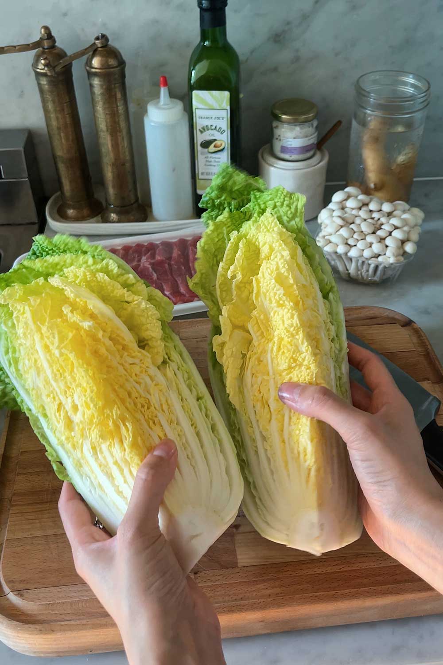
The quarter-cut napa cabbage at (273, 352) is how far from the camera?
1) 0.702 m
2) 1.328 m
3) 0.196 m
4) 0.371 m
1) 0.702 m
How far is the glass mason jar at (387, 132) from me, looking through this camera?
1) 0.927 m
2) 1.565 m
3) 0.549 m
1) 0.927 m
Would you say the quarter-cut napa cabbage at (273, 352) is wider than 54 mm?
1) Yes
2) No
1) Yes
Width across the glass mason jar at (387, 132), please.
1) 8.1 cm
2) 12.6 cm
1) 8.1 cm
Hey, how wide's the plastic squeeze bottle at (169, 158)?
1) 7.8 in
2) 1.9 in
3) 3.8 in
2) 1.9 in
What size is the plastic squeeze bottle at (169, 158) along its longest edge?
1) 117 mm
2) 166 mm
2) 166 mm
